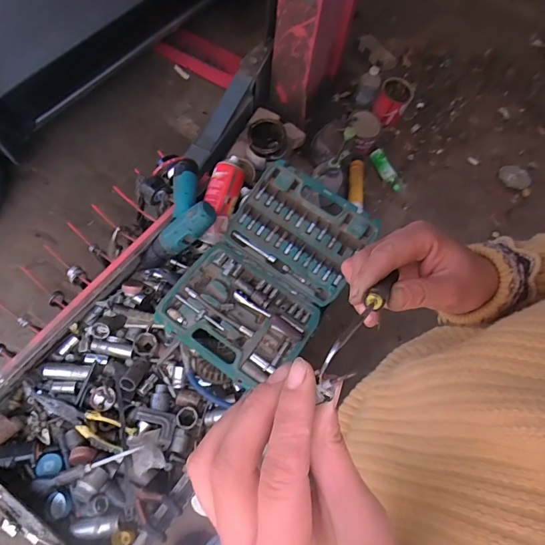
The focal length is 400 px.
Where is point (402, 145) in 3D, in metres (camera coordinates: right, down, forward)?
(0.612, -0.600, 1.886)

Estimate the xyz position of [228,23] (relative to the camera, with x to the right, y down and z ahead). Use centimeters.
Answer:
(-19.9, -111.5, 179.2)

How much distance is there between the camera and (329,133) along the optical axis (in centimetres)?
164.7

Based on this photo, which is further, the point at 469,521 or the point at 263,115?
the point at 263,115

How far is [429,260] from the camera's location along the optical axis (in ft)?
0.951

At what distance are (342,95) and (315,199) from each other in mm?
1238

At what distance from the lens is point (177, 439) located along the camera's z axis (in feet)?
2.245

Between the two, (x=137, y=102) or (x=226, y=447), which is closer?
(x=226, y=447)

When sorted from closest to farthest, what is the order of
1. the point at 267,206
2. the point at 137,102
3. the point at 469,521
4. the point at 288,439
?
the point at 288,439
the point at 469,521
the point at 267,206
the point at 137,102

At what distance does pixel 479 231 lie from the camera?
1.774 meters

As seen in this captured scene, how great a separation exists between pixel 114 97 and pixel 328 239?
1.434 metres

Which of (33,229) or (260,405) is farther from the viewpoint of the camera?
(33,229)

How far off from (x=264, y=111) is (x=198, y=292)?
115.8 centimetres

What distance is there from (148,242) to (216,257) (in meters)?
0.132

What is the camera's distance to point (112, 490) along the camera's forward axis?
2.080 feet

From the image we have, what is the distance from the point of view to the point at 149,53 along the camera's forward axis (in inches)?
68.44

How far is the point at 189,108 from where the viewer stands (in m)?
1.763

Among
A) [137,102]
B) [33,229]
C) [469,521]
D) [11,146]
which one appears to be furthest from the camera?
[137,102]

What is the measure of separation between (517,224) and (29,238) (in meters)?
2.088

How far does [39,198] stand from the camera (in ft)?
5.177

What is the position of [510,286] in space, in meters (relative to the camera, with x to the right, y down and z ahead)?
(0.186, 0.011, 0.313)

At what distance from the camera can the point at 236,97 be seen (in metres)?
1.649

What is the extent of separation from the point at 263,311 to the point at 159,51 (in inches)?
60.73
